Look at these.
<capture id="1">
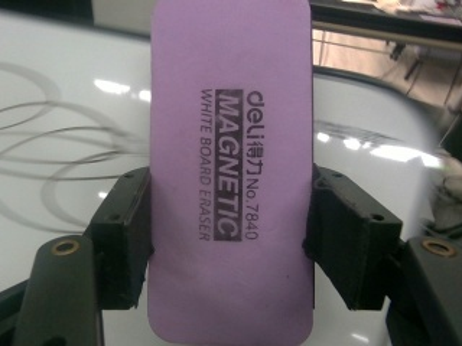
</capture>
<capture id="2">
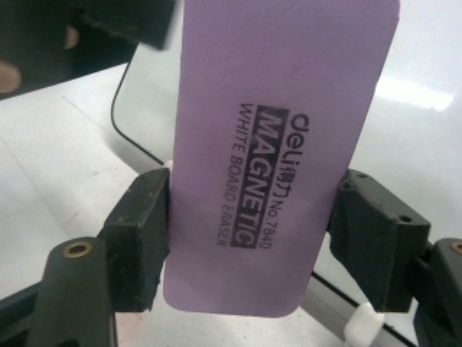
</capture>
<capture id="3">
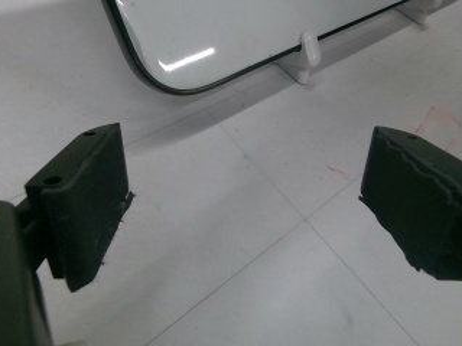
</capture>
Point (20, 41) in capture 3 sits 8.0 inches from the camera.
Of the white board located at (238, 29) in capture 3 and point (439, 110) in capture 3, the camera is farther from point (439, 110) in capture 3.
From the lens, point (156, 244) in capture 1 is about 3.7 inches away.
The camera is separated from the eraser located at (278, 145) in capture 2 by 3.3 inches.
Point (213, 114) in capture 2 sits 3.1 inches from the camera.
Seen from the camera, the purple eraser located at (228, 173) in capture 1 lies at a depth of 3.6 inches.
